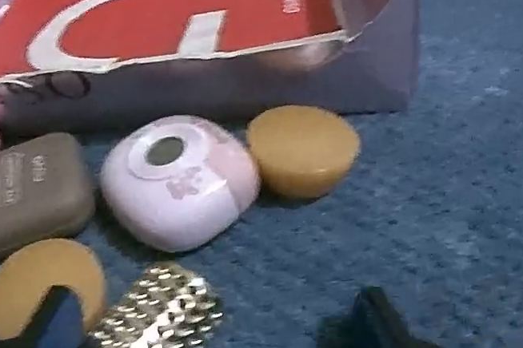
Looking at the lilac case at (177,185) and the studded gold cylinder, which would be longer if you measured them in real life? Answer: lilac case
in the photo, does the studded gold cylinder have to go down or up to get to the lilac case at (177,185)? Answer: up
